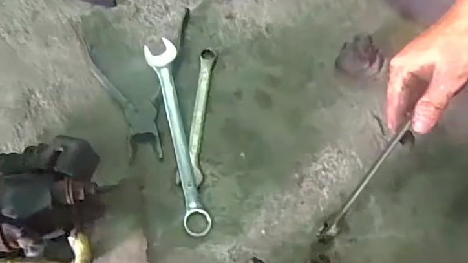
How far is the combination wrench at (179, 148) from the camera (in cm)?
45.7
